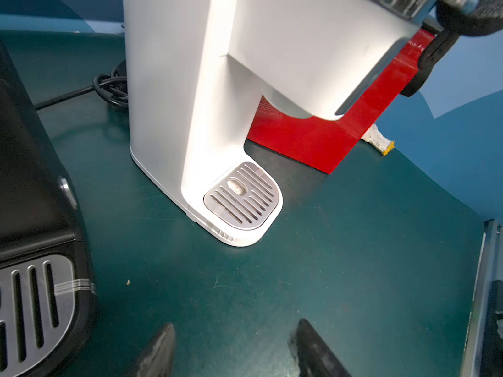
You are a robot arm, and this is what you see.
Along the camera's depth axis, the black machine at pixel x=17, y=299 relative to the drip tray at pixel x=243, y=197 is closer.
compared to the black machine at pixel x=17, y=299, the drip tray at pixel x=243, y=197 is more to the right in this shot.
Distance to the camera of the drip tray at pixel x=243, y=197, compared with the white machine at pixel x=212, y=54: farther.
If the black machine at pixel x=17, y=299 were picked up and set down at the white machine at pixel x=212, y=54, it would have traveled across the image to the right.
